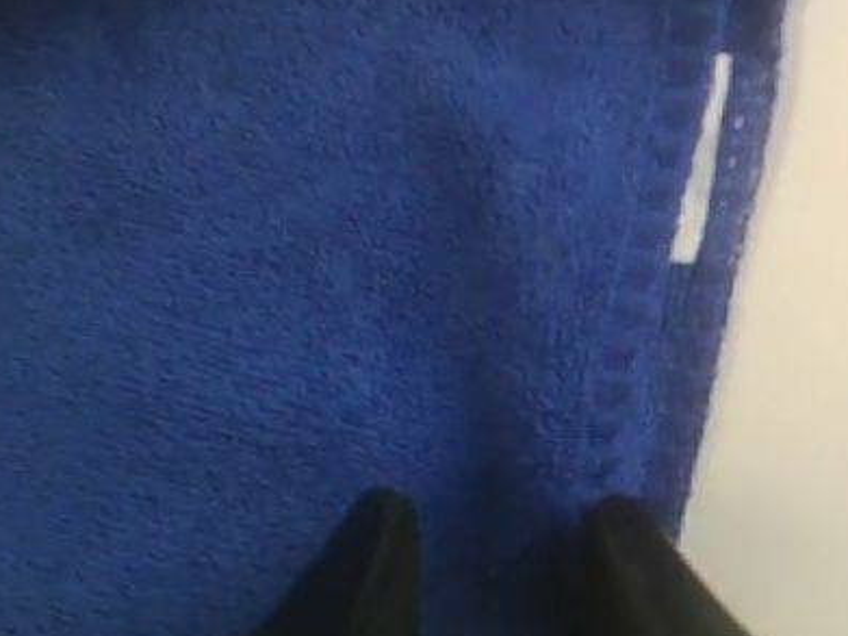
### Where does the blue towel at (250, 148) sit laterally compared with the fingertips? Round it.
left by 3 cm

### Distance from the jaw tips to the blue towel along the approach axis? Round it.
3 cm

### how far up or down should you move the gripper, in its own frame, to line up on the blue towel? Round it.
up by 4 cm

